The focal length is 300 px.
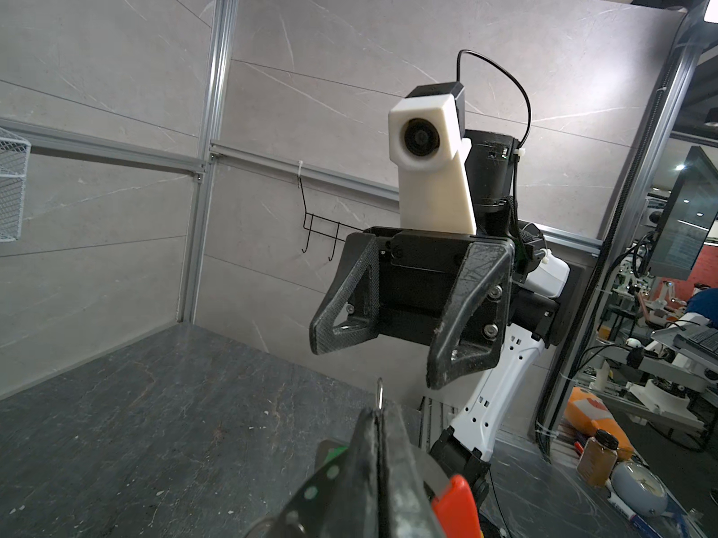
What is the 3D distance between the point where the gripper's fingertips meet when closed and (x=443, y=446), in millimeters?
461

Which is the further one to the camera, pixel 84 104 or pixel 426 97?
pixel 84 104

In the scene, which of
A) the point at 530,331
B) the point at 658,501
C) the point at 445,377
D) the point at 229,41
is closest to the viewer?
the point at 445,377

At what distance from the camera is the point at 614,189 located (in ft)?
2.010

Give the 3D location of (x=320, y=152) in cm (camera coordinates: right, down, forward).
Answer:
(-9.6, -28.4, 77.8)

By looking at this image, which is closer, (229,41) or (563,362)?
(563,362)

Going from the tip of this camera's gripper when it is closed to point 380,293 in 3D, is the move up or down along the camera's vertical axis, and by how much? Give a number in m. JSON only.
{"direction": "up", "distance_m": 0.031}

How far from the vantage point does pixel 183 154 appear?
789 mm

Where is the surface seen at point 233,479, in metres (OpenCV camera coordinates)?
(-0.196, 0.311, 0.509)

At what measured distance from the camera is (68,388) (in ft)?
1.999

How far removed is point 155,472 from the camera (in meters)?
0.496

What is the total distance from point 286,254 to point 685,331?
2.881 ft

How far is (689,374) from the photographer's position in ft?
1.930

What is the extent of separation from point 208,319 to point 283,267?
296mm

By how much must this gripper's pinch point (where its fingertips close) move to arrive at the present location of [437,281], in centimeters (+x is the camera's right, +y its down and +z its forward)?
(4.4, -3.9, 9.2)

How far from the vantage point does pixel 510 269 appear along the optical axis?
0.158 meters

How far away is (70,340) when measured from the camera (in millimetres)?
670

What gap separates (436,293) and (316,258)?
664 mm

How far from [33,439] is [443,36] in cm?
101.9

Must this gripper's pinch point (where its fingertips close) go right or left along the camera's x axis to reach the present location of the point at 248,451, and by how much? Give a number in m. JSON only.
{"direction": "left", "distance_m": 0.197}

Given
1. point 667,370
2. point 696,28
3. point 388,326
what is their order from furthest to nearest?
1. point 667,370
2. point 696,28
3. point 388,326

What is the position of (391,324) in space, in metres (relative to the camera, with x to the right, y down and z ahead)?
(0.023, 0.035, 0.205)

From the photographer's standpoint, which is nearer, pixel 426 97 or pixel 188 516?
pixel 426 97

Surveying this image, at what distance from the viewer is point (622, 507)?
58.2 centimetres

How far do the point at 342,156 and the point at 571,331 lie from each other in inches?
26.27

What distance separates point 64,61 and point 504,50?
0.829 m

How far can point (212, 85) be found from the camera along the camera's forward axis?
796 mm
